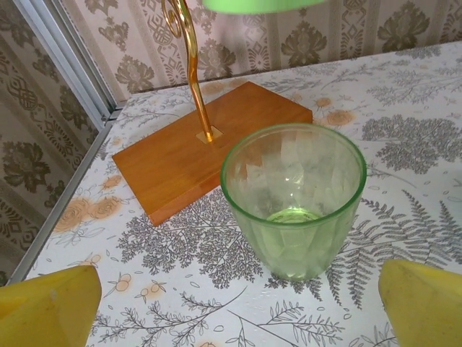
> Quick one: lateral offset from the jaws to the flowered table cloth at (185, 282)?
Left: 0.041 m.
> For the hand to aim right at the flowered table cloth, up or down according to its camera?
Down.
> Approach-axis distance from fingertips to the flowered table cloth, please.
0.095 m.
